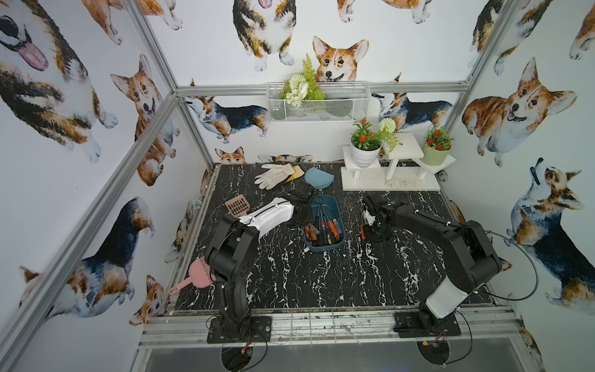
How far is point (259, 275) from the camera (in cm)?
87.0
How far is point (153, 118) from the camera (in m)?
0.808
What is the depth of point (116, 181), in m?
0.621
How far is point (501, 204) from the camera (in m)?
0.770
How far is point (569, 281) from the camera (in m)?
0.610
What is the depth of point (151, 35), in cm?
78.0
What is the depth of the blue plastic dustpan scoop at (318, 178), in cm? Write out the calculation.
Actual size ~ 14.3 cm
Endpoints: (305, 173), (330, 184)
Size in pixels = sqrt((330 - 305)**2 + (184 - 173)**2) = 27 px
Focal length ~ 230 px
Depth = focal length * actual size / size in pixels = 230 * 14.3 / 27 = 121.8 cm
